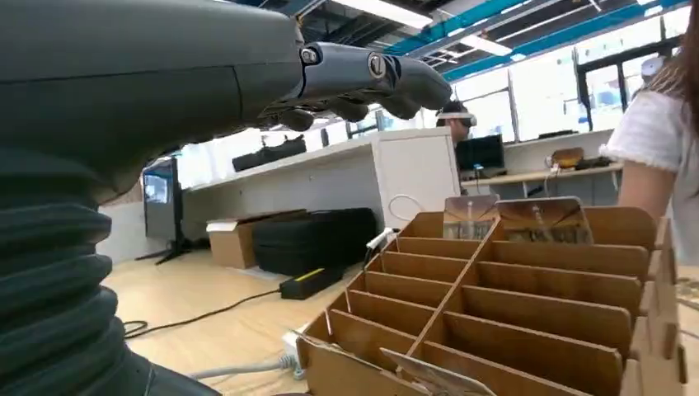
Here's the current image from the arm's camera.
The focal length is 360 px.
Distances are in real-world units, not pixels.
- How far do you reckon the point at (624, 126) is from the point at (352, 375)? Tell me briefly.
- That's roughly 0.722 m.
- Quick sanity check: the point at (685, 106) more than 0.26 m out from the camera? Reply YES or NO.
- YES
- The point at (352, 375) is how far from the camera? Tell me briefly.
- It's 0.227 m away.
- please estimate depth for the point at (385, 379)
Tell me briefly.
- Depth: 0.204 m.
- Distance from the point at (649, 96) to the point at (385, 379)? Tell me briefly.
- It comes to 0.731 m.
- What distance is the point at (649, 96) from the camera at? Tell me briefly.
- Approximately 0.633 m.
- i need the depth for the point at (624, 126)
Tell me briefly.
- The camera is 0.665 m from the point at (624, 126).
